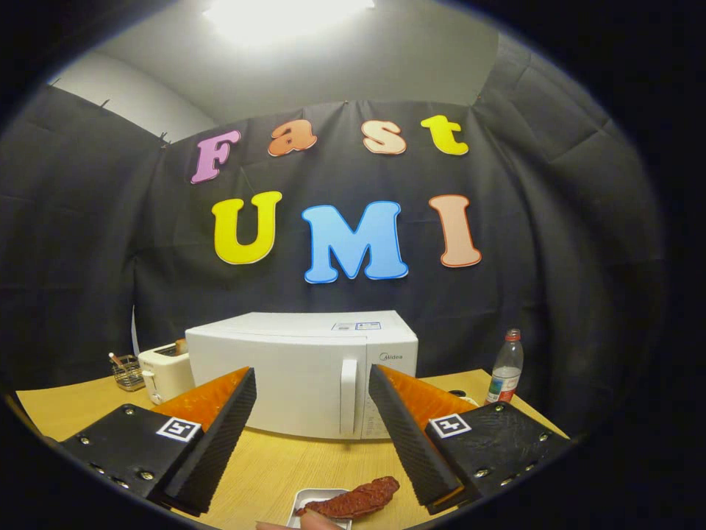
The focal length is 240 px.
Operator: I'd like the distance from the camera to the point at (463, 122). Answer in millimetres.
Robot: 932 millimetres
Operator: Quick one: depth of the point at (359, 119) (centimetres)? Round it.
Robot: 94 centimetres
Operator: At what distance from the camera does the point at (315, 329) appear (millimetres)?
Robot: 409 millimetres
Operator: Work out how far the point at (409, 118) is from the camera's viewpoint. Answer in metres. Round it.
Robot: 0.94 metres
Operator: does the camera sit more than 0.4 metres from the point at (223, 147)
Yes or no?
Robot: Yes
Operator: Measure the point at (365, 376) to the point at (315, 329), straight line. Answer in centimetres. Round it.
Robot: 14 centimetres
